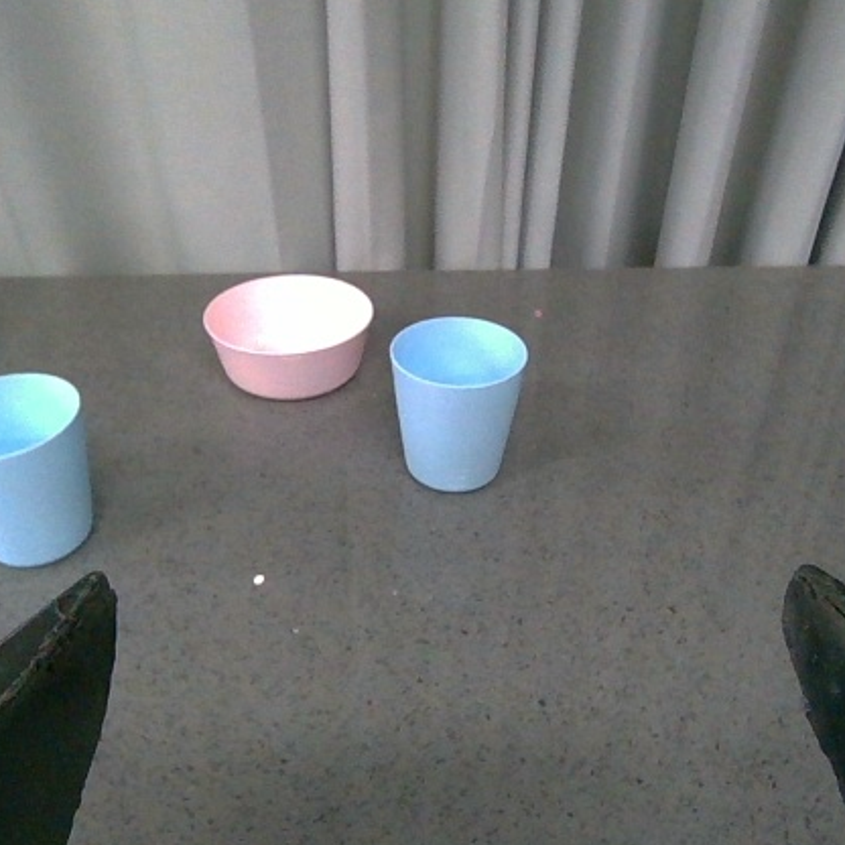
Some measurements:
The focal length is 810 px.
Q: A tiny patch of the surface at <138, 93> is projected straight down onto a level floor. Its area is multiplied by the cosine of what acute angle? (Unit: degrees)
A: 85 degrees
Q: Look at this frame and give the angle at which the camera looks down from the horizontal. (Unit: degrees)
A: 34 degrees
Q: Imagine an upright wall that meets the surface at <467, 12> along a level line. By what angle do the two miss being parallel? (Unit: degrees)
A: 5 degrees
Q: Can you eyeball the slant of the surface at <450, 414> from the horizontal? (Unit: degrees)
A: 81 degrees
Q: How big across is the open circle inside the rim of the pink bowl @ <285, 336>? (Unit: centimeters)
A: 11.7 cm
